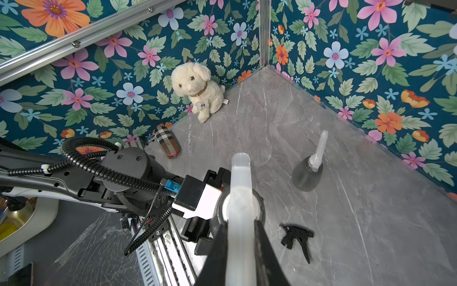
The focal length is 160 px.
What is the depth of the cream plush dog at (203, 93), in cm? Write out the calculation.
Actual size ≈ 22.7 cm
Edge pixels: (180, 65), (217, 111)
Apparent size = √((217 − 180)² + (111 − 65)²) = 59 px
Depth = focal length × actual size ÷ apparent size = 160 × 22.7 ÷ 59 = 61.6 cm
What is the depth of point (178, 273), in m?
0.461
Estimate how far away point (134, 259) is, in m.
0.494
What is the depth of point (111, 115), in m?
0.600
